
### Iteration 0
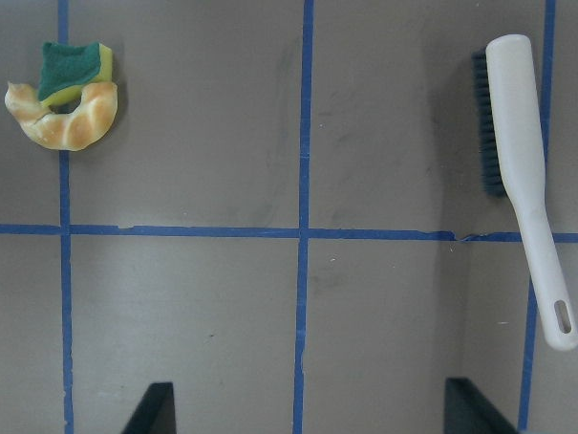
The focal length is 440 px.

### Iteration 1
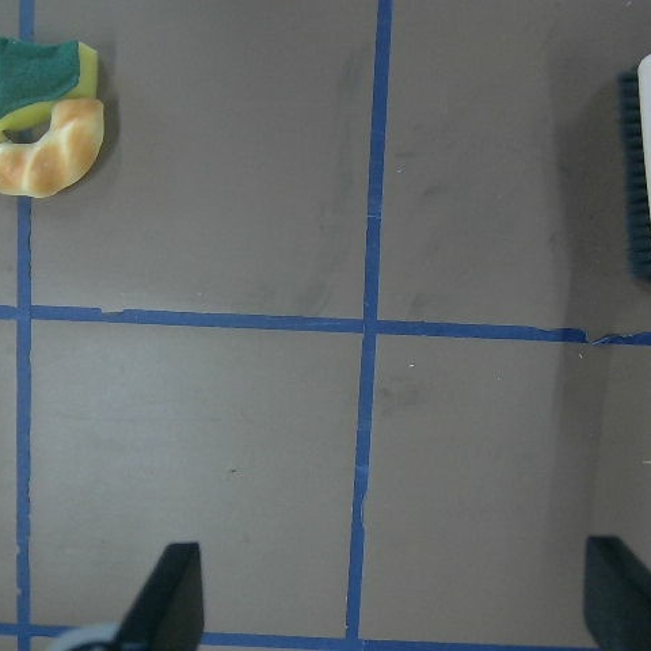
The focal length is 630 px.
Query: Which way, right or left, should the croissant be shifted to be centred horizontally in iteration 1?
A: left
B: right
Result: B
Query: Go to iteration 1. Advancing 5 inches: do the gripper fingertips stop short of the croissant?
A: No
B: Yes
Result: B
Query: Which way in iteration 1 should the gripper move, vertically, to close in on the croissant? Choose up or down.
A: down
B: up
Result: B
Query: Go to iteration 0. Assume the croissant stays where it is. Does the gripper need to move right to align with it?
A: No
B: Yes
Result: A
